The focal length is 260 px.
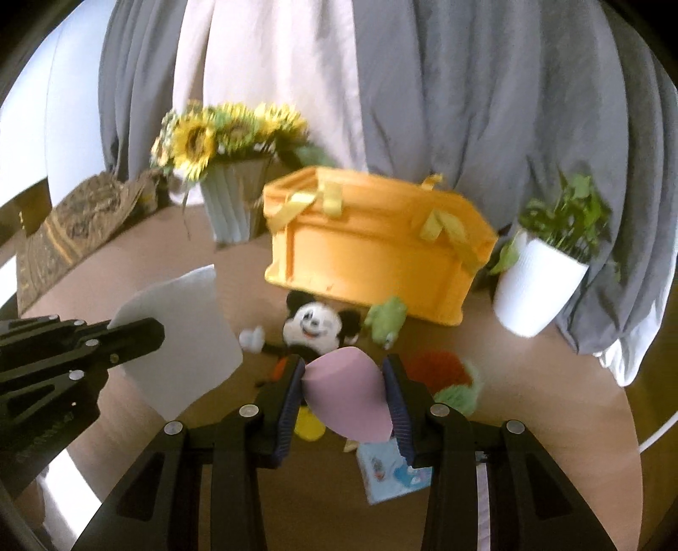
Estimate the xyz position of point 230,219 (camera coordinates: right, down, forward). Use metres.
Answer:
(-0.203, -0.131, 0.430)

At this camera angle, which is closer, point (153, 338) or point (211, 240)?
point (153, 338)

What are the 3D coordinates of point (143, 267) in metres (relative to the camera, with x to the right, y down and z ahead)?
(-0.363, -0.045, 0.374)

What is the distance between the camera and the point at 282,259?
0.348 m

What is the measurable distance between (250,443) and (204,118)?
1.358 feet

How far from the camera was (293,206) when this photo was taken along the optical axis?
0.283 m

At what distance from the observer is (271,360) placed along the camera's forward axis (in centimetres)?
27.0

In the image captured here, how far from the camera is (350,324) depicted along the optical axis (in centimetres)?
28.8

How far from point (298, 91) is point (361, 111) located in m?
0.138

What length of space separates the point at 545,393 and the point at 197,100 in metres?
0.939

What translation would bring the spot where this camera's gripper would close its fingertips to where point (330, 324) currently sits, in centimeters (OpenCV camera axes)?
(-1.3, -0.4, 13.0)

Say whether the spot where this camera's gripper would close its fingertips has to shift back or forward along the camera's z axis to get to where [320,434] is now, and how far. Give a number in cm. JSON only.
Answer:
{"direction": "forward", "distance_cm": 6.8}

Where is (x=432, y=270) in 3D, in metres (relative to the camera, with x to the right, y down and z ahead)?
(0.110, -0.027, 0.306)

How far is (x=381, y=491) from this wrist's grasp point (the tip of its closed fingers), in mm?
118

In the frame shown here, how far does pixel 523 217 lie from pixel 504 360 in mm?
195

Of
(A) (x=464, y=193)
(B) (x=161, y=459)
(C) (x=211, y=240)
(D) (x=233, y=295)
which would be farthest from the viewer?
(C) (x=211, y=240)

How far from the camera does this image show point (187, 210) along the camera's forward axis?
0.594m

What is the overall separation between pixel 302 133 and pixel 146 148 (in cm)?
57.0

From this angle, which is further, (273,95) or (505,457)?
(273,95)

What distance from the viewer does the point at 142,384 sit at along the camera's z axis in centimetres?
11.2

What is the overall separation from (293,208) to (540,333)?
0.437 m

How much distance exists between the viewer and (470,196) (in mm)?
398

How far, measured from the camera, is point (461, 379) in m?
0.204

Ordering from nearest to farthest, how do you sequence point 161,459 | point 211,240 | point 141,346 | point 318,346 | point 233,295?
1. point 161,459
2. point 141,346
3. point 318,346
4. point 233,295
5. point 211,240

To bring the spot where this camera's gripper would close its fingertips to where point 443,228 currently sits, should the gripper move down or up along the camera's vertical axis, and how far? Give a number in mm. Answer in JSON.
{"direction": "up", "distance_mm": 105}

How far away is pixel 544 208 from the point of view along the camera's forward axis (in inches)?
9.62

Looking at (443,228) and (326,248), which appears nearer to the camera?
(443,228)
